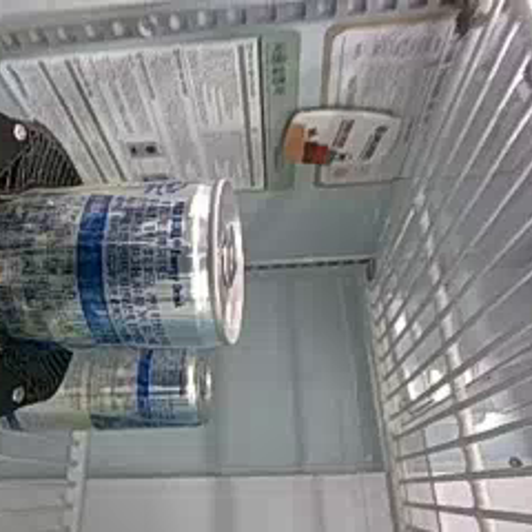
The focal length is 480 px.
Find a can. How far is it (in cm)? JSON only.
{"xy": [80, 267], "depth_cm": 14.1}
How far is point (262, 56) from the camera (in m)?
0.252
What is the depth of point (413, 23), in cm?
23.5
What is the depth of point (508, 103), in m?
0.204
